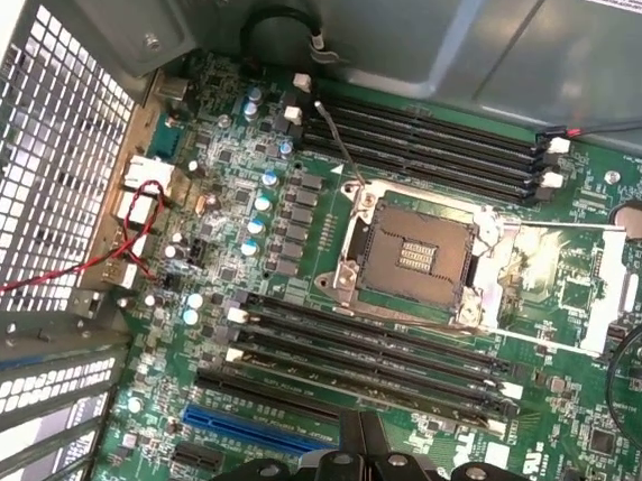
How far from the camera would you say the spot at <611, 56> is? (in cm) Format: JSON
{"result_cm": 19.0}
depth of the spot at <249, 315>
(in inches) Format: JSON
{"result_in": 9.3}
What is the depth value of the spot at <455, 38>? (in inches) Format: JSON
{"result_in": 8.2}
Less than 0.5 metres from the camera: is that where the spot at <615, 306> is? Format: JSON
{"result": true}
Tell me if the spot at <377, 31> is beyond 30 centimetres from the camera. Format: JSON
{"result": false}
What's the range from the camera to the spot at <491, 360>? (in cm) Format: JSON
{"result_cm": 23.6}
